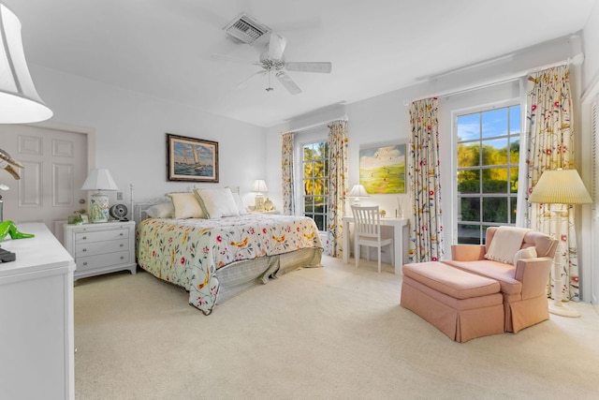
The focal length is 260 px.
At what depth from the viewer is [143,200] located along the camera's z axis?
3.90 metres

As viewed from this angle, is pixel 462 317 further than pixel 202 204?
No

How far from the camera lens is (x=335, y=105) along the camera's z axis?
4473mm

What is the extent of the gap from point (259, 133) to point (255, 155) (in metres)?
0.53

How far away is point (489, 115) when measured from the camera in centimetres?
317

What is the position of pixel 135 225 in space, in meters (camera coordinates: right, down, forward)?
(-2.26, 0.35, 3.55)

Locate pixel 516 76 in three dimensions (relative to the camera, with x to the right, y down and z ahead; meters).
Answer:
(2.32, -1.32, 2.76)

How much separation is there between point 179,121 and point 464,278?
4.41m

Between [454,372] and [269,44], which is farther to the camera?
[269,44]

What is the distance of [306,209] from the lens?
527 centimetres

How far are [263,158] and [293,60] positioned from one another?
296 centimetres

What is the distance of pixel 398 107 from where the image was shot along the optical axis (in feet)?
12.5

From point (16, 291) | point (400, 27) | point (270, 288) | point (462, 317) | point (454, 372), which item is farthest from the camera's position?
point (270, 288)

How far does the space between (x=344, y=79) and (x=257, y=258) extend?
2561 millimetres

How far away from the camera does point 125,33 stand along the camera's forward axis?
2.39m

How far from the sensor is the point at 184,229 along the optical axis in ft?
9.28

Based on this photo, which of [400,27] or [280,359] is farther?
[400,27]

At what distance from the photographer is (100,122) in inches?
137

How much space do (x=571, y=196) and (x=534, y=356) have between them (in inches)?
53.8

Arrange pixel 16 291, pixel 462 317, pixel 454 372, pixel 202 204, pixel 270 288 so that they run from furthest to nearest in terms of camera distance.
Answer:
1. pixel 202 204
2. pixel 270 288
3. pixel 462 317
4. pixel 454 372
5. pixel 16 291

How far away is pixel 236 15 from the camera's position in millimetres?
2199

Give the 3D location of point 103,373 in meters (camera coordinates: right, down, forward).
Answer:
(-1.18, 1.04, 1.55)

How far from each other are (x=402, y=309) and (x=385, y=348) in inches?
27.5
